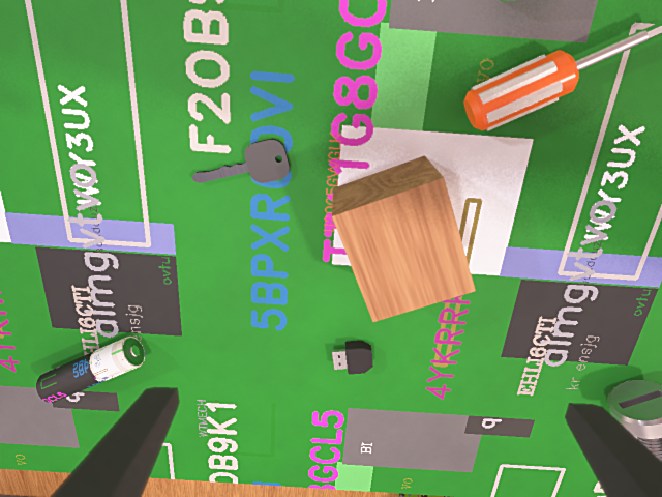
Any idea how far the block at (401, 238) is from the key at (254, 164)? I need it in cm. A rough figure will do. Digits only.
9

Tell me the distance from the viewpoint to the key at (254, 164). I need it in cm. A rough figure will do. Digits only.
25

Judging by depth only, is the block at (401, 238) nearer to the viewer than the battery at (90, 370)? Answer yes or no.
Yes

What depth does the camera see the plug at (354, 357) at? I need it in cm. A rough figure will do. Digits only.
29

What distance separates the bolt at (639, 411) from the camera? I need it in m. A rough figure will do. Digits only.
0.28

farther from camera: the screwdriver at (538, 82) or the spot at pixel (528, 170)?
spot at pixel (528, 170)

